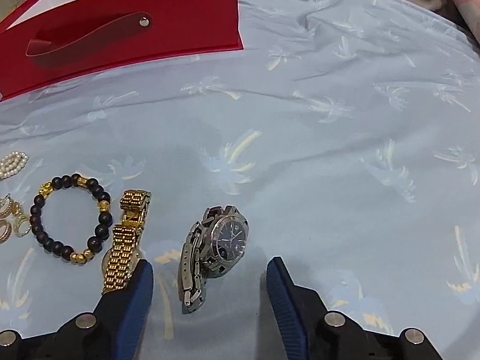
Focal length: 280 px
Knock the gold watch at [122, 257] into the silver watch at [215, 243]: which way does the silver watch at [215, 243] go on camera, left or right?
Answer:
right
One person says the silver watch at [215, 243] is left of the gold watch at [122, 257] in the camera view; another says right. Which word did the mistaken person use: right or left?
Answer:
left
